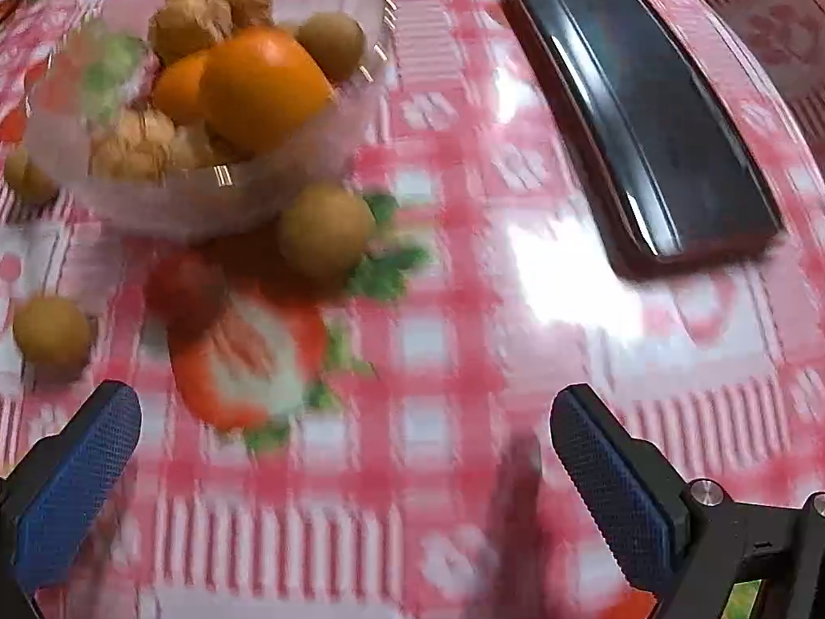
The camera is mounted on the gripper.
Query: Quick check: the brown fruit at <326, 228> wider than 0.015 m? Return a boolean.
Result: True
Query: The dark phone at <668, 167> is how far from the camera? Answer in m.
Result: Around 0.143 m.
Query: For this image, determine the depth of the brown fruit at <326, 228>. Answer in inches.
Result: Around 5.2 in.
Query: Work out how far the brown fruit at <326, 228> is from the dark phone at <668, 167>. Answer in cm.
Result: Around 11.9 cm.
